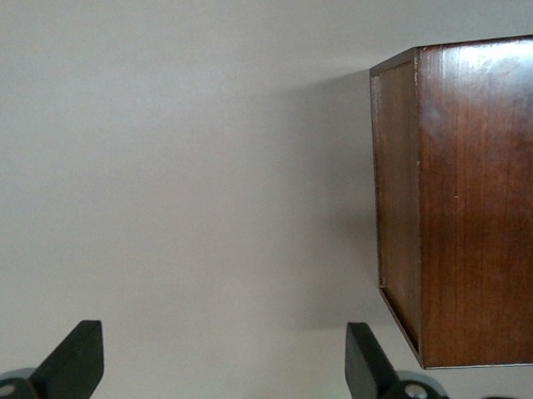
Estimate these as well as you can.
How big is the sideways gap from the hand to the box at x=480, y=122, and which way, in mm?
right: 235 mm
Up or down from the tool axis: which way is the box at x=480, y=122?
up
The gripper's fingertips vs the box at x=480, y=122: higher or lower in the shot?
lower
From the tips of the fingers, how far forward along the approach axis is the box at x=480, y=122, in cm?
about 24.9 cm
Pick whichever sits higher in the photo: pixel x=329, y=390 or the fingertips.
the fingertips
